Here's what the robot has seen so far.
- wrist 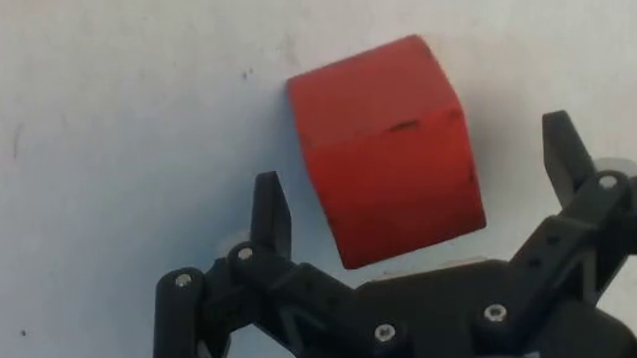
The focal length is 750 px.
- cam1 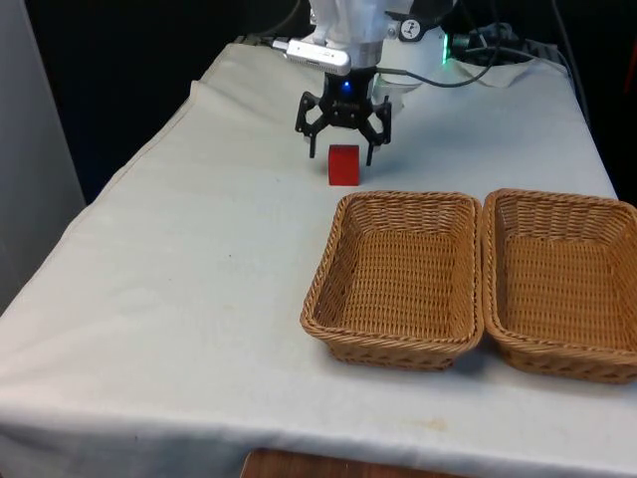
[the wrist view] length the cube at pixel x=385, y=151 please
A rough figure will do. about 3 inches
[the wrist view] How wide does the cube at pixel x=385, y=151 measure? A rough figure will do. about 2 inches
